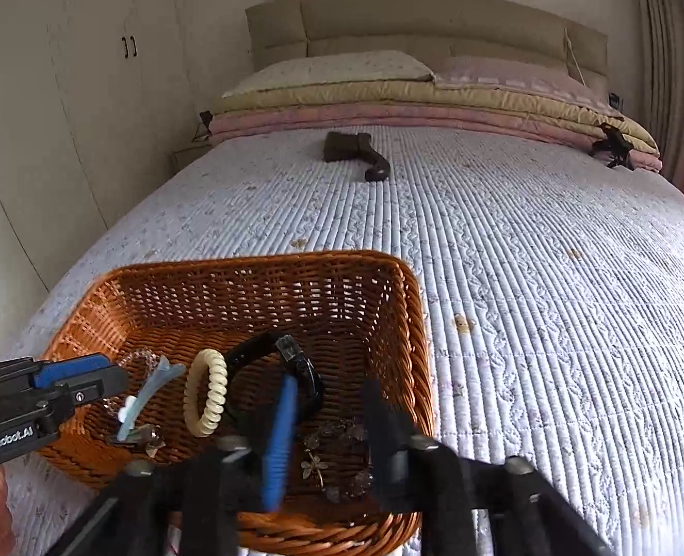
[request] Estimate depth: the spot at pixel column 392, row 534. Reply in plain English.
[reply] The camera is separated from the spot at pixel column 392, row 534 by 0.089 m.
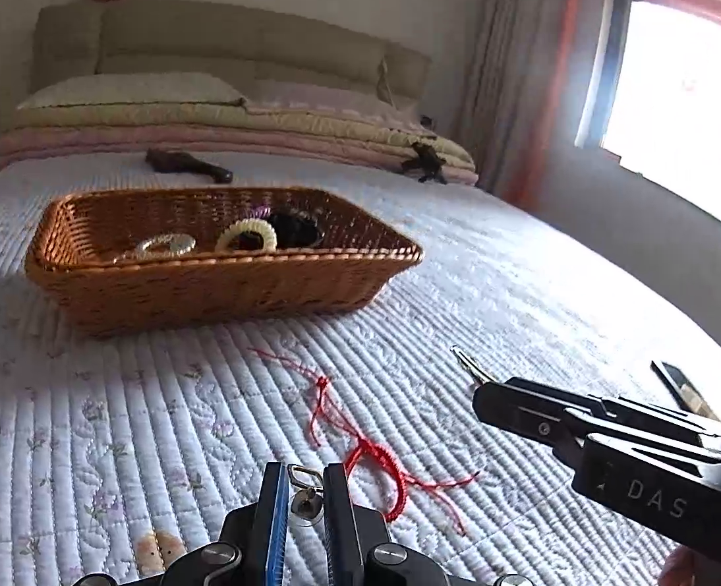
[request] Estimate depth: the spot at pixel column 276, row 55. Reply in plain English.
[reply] The camera is separated from the spot at pixel column 276, row 55 by 1.567 m.
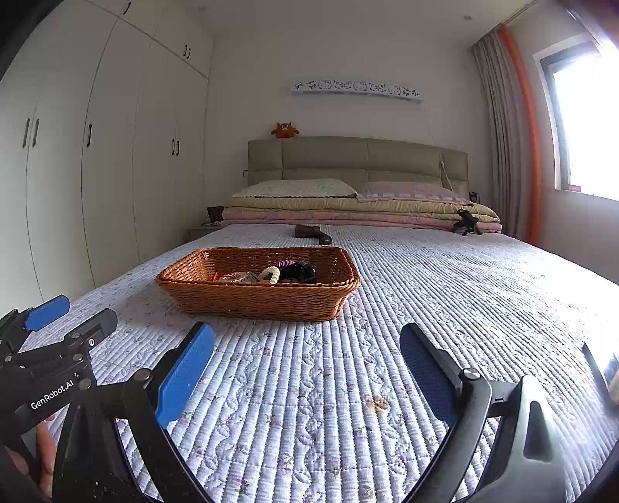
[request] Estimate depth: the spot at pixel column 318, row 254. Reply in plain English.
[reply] The camera is separated from the spot at pixel column 318, row 254 by 0.439 m.
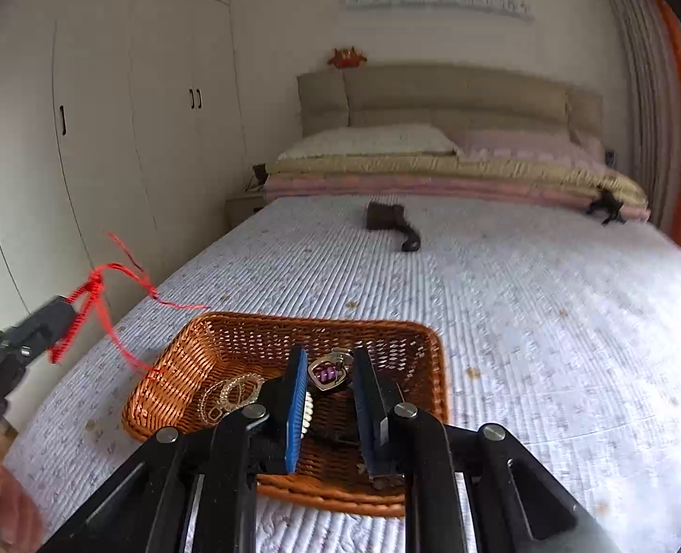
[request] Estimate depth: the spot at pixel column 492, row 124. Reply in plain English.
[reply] The camera is separated from the spot at pixel column 492, row 124 by 1.229 m.
